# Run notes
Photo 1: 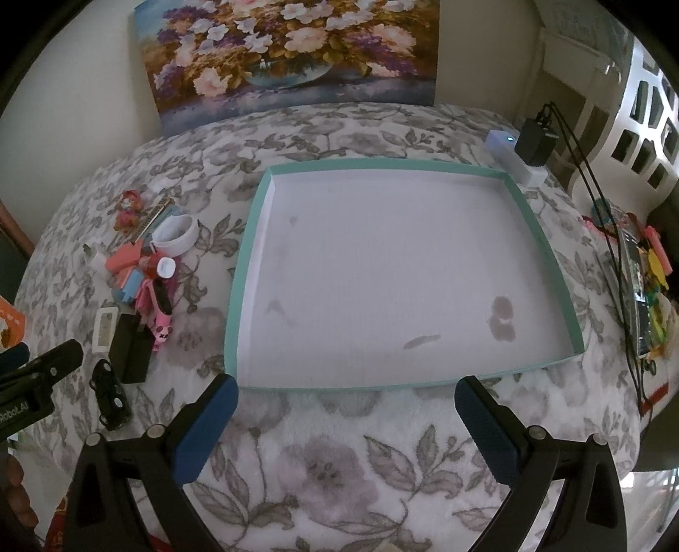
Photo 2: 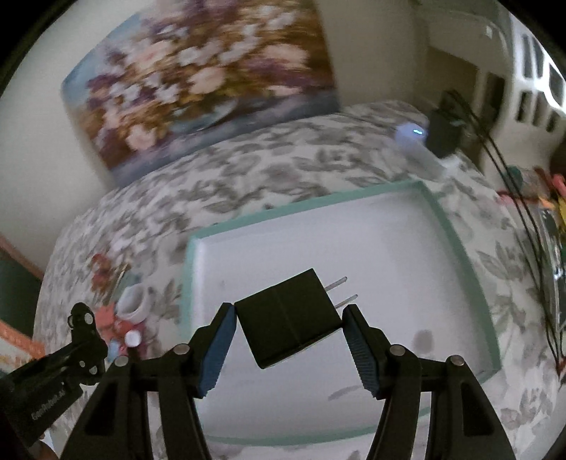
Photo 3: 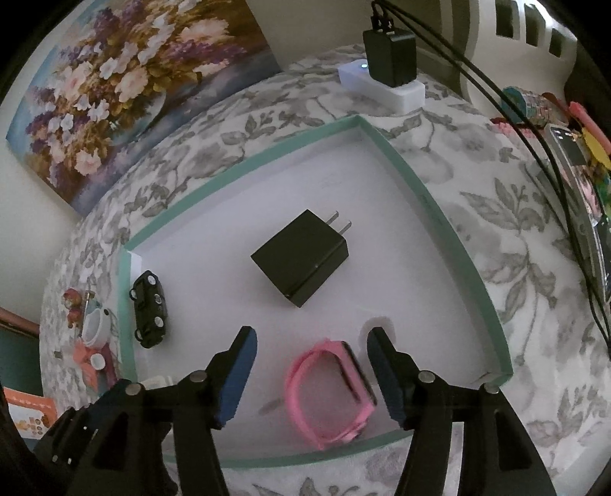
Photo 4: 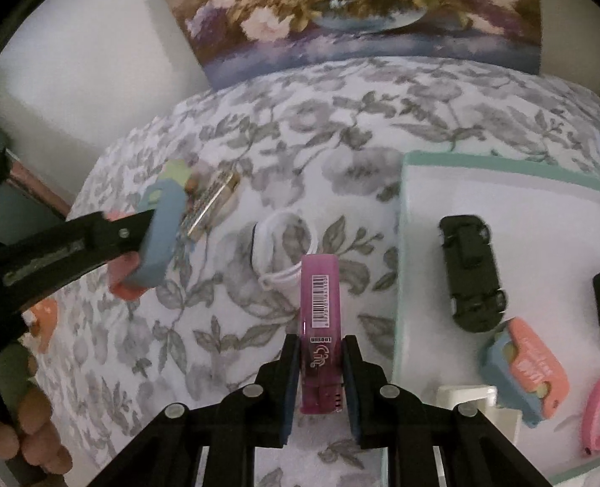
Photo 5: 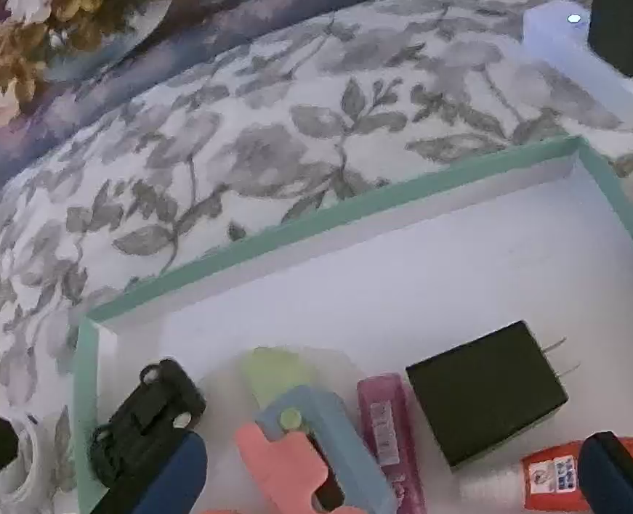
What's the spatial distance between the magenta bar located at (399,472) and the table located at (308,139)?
About 21.3 centimetres apart.
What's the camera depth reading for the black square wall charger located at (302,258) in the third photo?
14.3 centimetres.
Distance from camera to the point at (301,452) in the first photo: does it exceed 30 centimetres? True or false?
False.
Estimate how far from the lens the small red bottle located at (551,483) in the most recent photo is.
It's 12.7 centimetres away.
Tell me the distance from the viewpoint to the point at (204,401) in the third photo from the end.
The point at (204,401) in the third photo from the end sits about 6.4 centimetres away.
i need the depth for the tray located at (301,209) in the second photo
The camera is 24.2 centimetres from the tray located at (301,209) in the second photo.
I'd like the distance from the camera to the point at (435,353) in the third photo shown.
Around 12.7 centimetres.
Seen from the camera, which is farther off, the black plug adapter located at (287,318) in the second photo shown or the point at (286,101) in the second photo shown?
The point at (286,101) in the second photo shown, it's more distant.
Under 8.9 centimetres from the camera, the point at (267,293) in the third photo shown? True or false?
False.
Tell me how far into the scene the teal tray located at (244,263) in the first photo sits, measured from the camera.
Estimated at 20.9 centimetres.
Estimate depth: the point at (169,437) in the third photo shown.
15.4 centimetres or so.
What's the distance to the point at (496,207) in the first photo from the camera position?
About 26.0 centimetres.
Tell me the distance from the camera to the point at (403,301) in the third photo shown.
The depth is 14.4 centimetres.
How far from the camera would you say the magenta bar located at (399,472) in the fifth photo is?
It's roughly 15.7 centimetres from the lens.
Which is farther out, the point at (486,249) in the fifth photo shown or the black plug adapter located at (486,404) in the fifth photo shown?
Looks like the point at (486,249) in the fifth photo shown.
